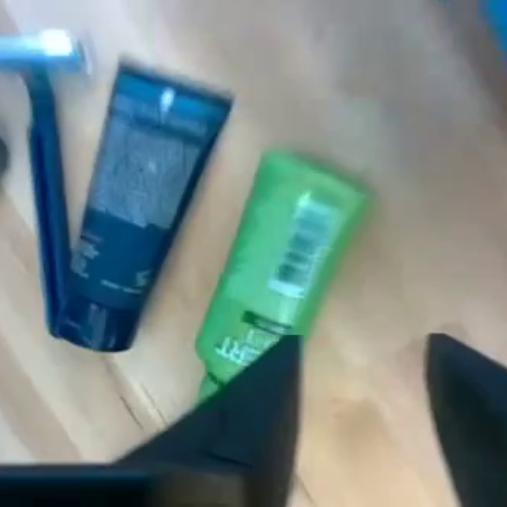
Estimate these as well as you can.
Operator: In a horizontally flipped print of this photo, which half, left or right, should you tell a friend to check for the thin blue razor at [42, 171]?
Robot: Right.
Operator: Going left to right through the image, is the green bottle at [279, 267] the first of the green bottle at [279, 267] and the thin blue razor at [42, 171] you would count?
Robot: No.
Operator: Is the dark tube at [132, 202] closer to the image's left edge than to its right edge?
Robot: Yes.
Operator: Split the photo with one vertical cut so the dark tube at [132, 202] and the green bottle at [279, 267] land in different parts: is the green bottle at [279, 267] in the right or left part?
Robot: Right.
